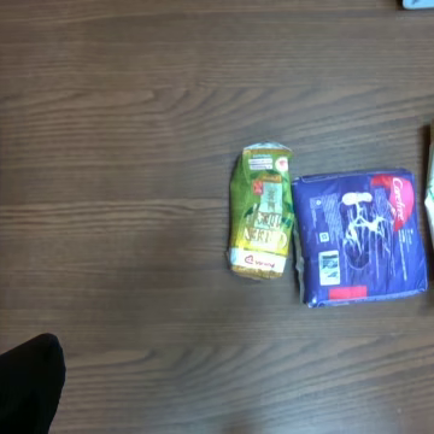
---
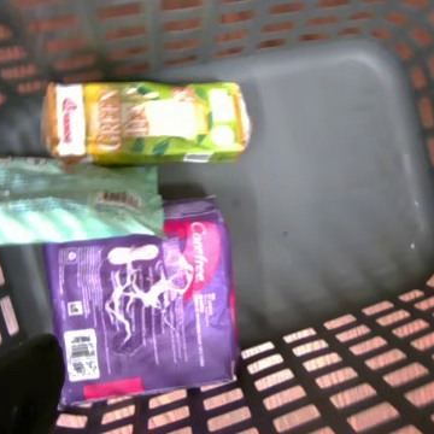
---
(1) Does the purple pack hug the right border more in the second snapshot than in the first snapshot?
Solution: No
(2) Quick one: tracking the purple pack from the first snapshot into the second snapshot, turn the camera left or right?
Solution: Left
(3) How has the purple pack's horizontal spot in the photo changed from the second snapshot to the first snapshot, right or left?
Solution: Right
